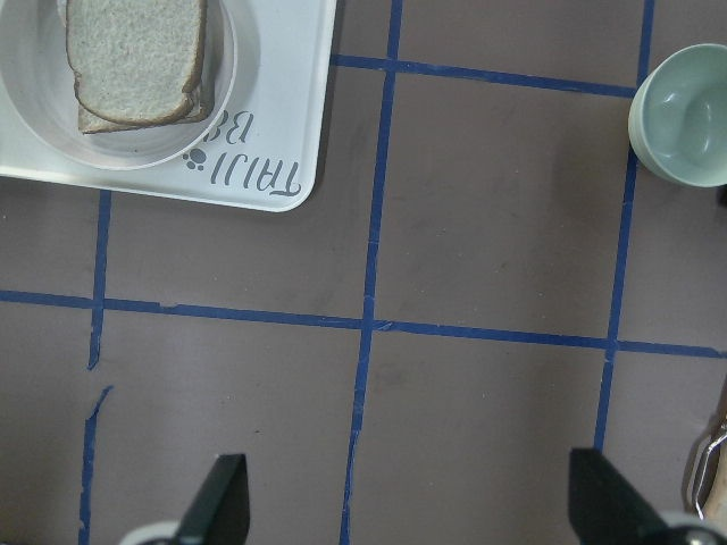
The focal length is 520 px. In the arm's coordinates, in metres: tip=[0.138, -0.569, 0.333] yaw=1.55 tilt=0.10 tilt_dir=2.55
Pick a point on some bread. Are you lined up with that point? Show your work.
Bread: pixel (134, 50)
Going straight down, the gripper lands at: (361, 331)
Error right in the picture ≈ -0.179 m
Error up in the picture ≈ 0.236 m
Picture right, in the arm's axes = (cos(yaw), sin(yaw)) = (cos(1.55), sin(1.55)) = (0.021, 1.000)
Picture up, in the arm's axes = (-sin(yaw), cos(yaw)) = (-1.000, 0.021)
Move = error right * picture right + error up * picture up = -0.179 * (0.021, 1.000) + 0.236 * (-1.000, 0.021) = (-0.240, -0.174) m
Target = tip + move = (0.138, -0.569) + (-0.240, -0.174) = (-0.102, -0.743) m
Length of the move = sqrt((-0.240)^2 + (-0.174)^2) = 0.296 m
Lined up (within 0.02 m)? 0.296 >= 0.02, so no
